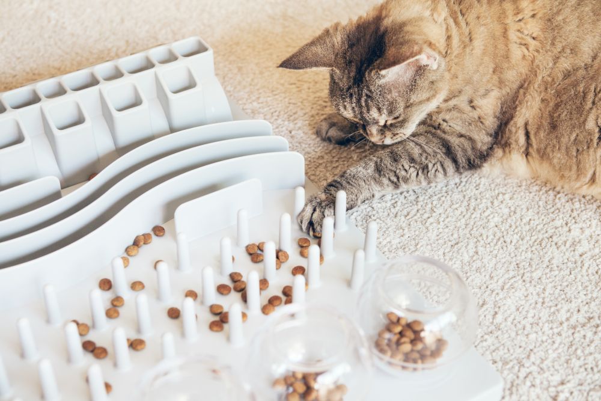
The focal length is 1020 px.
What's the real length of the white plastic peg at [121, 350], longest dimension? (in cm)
2.9

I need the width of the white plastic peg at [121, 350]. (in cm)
1.0

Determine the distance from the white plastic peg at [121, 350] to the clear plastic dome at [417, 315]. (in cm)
19.8

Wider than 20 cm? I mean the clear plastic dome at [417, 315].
nope

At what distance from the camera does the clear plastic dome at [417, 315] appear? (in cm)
68.0

